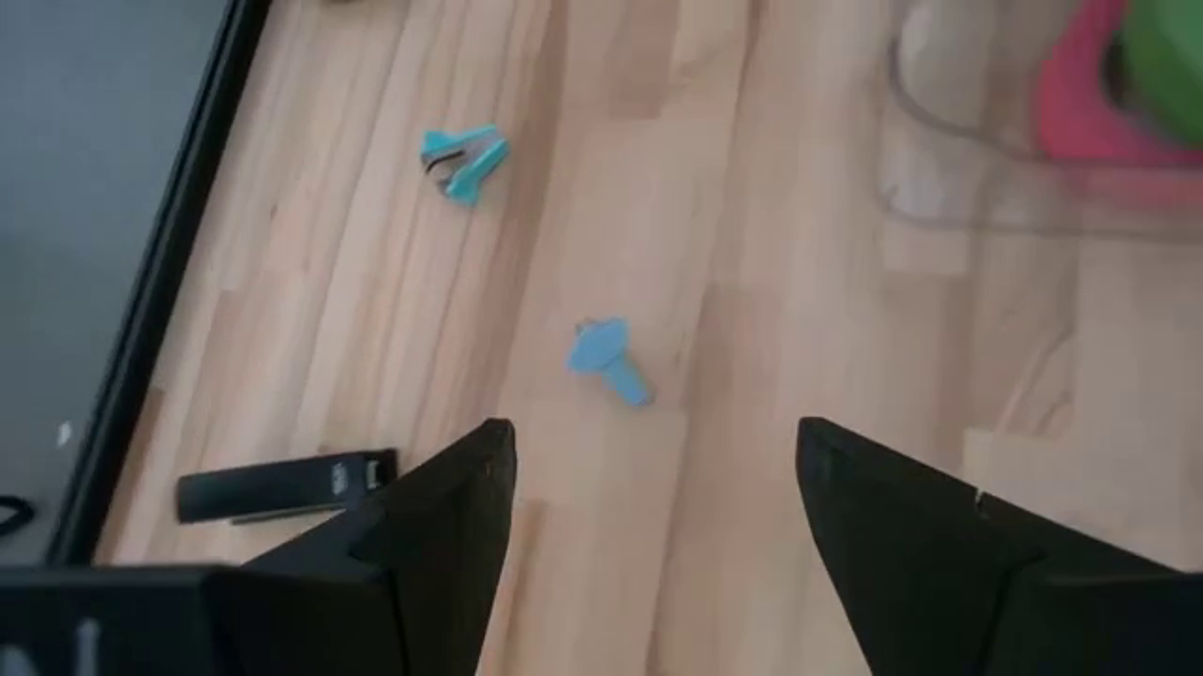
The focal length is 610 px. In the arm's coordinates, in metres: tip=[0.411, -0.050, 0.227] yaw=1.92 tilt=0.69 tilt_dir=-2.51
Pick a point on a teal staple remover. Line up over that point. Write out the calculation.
Teal staple remover: pixel (465, 156)
Spot straight below the gripper: (726, 509)
Error right in the image ≈ -0.153 m
Error up in the image ≈ 0.224 m
Image right, in the arm's axes = (cos(yaw), sin(yaw)) = (cos(1.92), sin(1.92)) = (-0.342, 0.940)
Image up, in the arm's axes = (-sin(yaw), cos(yaw)) = (-0.940, -0.342)
Move = error right * image right + error up * image up = -0.153 * (-0.342, 0.940) + 0.224 * (-0.940, -0.342) = (-0.158, -0.220) m
Goal = tip + move = (0.411, -0.050) + (-0.158, -0.220) = (0.253, -0.270) m
Distance to move = sqrt((-0.158)^2 + (-0.220)^2) = 0.271 m
Already lined up (within 0.02 m)? 0.271 >= 0.02, so no
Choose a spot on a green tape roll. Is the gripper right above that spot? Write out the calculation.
Green tape roll: pixel (1168, 81)
Spot straight below the gripper: (726, 509)
Error right in the image ≈ 0.195 m
Error up in the image ≈ 0.164 m
Image right, in the arm's axes = (cos(yaw), sin(yaw)) = (cos(1.92), sin(1.92)) = (-0.342, 0.940)
Image up, in the arm's axes = (-sin(yaw), cos(yaw)) = (-0.940, -0.342)
Move = error right * image right + error up * image up = 0.195 * (-0.342, 0.940) + 0.164 * (-0.940, -0.342) = (-0.221, 0.127) m
Goal = tip + move = (0.411, -0.050) + (-0.221, 0.127) = (0.190, 0.077) m
Distance to move = sqrt((-0.221)^2 + 0.127^2) = 0.255 m
Lined up (within 0.02 m)? 0.255 >= 0.02, so no
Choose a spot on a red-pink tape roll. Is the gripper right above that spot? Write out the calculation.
Red-pink tape roll: pixel (1134, 168)
Spot straight below the gripper: (726, 509)
Error right in the image ≈ 0.207 m
Error up in the image ≈ 0.154 m
Image right, in the arm's axes = (cos(yaw), sin(yaw)) = (cos(1.92), sin(1.92)) = (-0.342, 0.940)
Image up, in the arm's axes = (-sin(yaw), cos(yaw)) = (-0.940, -0.342)
Move = error right * image right + error up * image up = 0.207 * (-0.342, 0.940) + 0.154 * (-0.940, -0.342) = (-0.216, 0.142) m
Goal = tip + move = (0.411, -0.050) + (-0.216, 0.142) = (0.195, 0.092) m
Distance to move = sqrt((-0.216)^2 + 0.142^2) = 0.258 m
Lined up (within 0.02 m)? 0.258 >= 0.02, so no
